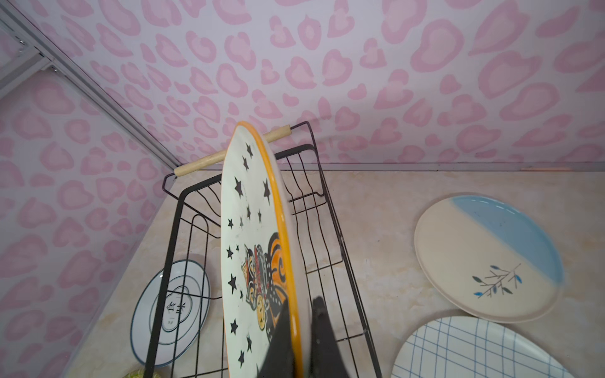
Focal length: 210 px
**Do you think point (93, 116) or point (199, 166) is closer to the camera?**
point (199, 166)

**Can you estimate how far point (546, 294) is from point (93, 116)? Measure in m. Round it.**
roughly 1.04 metres

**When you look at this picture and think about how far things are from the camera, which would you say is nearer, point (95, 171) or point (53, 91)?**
point (53, 91)

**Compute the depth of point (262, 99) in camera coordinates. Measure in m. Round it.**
roughly 0.48 metres

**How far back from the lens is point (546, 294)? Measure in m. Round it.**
roughly 0.33 metres

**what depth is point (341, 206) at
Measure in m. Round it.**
roughly 0.51 metres

